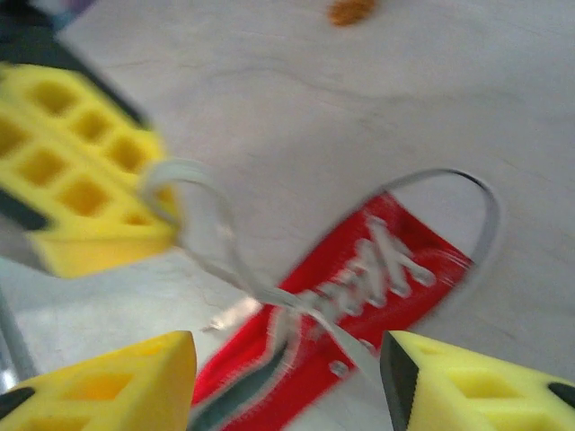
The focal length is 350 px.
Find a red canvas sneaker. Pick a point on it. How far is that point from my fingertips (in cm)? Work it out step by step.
Where the fingertips would meet: at (288, 349), depth ≈ 9.3 cm
Red canvas sneaker: at (418, 241), depth ≈ 21.7 cm
Forward = object depth - fingertip depth = 21.7 - 9.3 = 12.4 cm
Right of the fingertips ≈ 8.2 cm
Down from the fingertips ≈ -2.0 cm
Straight-line distance = sqrt(forward^2 + right^2 + down^2) = sqrt(12.4^2 + 8.2^2 + (-2.0)^2) = 15.0 cm
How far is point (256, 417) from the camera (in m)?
0.189
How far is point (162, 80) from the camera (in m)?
0.395
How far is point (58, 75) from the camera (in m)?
0.100
